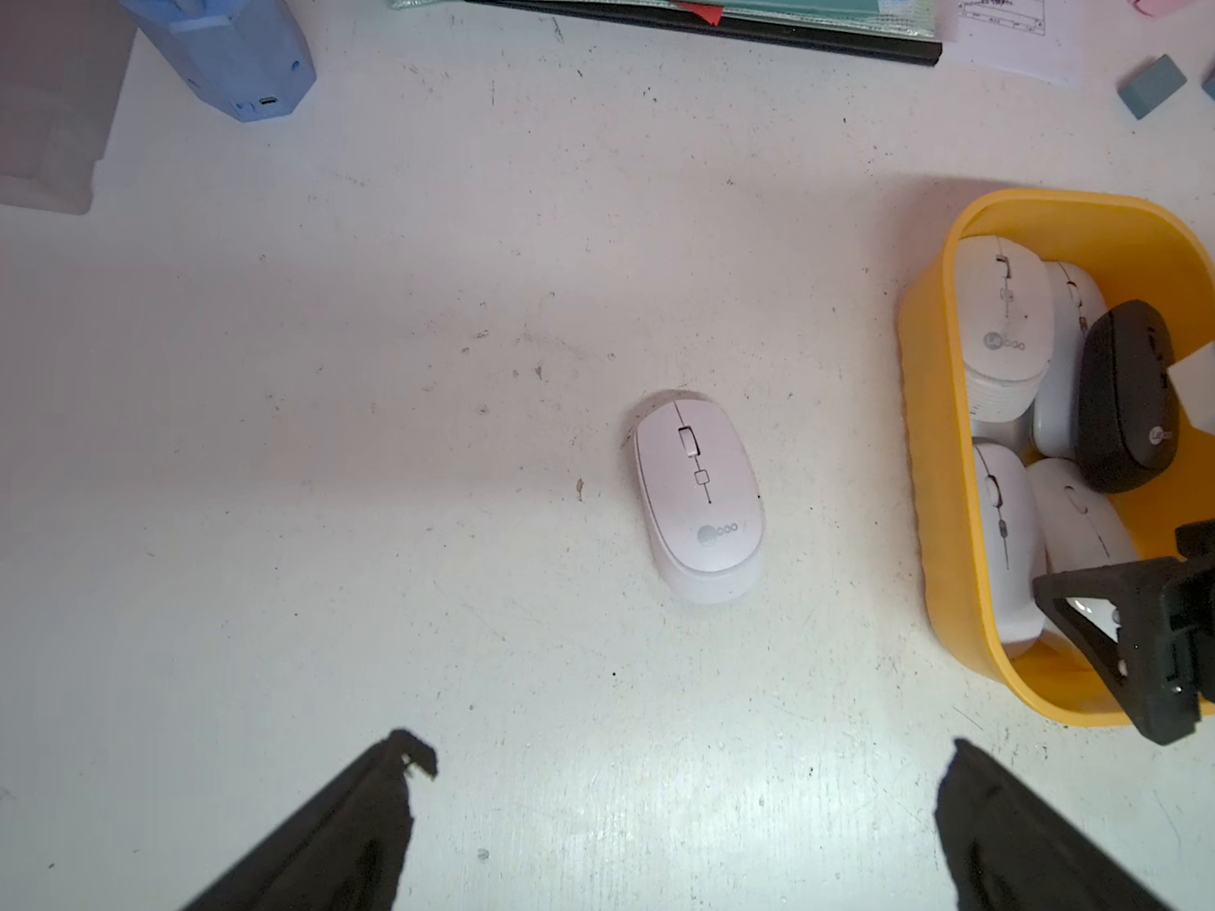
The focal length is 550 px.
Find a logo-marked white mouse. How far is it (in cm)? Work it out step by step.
Location: (699, 499)
Endpoints: (676, 393), (724, 602)
Size in the image = √((724 - 676)² + (602 - 393)²) = 214 px
Physical size ≈ 10.3 cm
Depth = focal length × physical size / size in the image = 550 × 10.3 / 214 = 26.5 cm
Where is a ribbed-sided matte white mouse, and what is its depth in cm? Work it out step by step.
Location: (1002, 321)
Endpoints: (998, 236), (1017, 419)
Size in the image = √((1017 - 998)² + (419 - 236)²) = 184 px
Physical size ≈ 9.4 cm
Depth = focal length × physical size / size in the image = 550 × 9.4 / 184 = 28.1 cm
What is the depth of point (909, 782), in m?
0.292
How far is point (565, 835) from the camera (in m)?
0.265
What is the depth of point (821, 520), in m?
0.309
